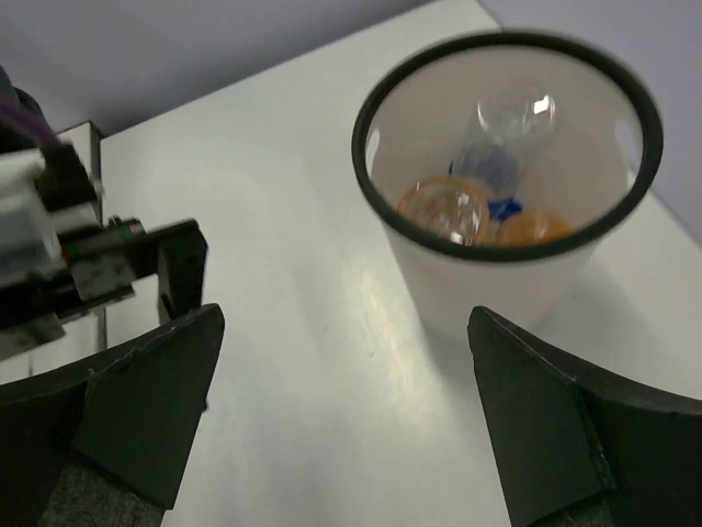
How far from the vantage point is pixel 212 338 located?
14.0cm

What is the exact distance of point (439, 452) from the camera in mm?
420

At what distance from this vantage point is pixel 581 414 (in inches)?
2.81

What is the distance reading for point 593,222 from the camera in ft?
0.79

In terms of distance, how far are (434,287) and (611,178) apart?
141 millimetres

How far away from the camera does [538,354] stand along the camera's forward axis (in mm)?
97

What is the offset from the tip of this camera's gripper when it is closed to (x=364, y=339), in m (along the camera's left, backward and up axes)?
(-0.010, -0.340, -0.071)

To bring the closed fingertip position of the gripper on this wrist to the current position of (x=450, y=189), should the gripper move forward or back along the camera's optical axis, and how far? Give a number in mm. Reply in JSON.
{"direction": "forward", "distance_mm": 155}

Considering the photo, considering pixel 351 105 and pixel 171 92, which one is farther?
pixel 171 92

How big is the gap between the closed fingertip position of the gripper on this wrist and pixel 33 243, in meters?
0.11

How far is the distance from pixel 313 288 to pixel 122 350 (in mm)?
431

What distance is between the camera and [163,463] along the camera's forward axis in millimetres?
107

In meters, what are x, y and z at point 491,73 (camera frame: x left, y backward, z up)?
(-0.103, -0.337, 0.147)

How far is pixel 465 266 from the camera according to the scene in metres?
0.26

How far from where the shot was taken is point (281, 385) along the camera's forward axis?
1.585 feet

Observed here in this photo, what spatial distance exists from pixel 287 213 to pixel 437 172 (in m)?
0.25

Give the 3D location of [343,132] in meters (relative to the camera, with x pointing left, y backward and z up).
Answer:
(0.025, -0.645, 0.192)

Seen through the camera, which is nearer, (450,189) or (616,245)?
(450,189)

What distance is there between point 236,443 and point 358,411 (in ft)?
0.45

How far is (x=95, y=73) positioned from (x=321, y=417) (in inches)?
26.49

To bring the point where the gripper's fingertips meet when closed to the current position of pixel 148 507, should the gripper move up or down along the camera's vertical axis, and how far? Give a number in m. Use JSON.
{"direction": "down", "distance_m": 0.039}

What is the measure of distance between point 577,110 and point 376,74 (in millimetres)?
438

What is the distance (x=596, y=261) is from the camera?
477 millimetres

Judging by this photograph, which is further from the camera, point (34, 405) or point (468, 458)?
point (468, 458)

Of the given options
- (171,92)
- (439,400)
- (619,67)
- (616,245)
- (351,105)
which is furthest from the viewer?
(171,92)

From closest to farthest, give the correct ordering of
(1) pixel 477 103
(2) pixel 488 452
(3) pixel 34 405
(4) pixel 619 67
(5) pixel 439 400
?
(3) pixel 34 405
(4) pixel 619 67
(1) pixel 477 103
(2) pixel 488 452
(5) pixel 439 400

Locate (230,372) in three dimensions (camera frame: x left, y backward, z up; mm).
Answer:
(152, -503, -131)
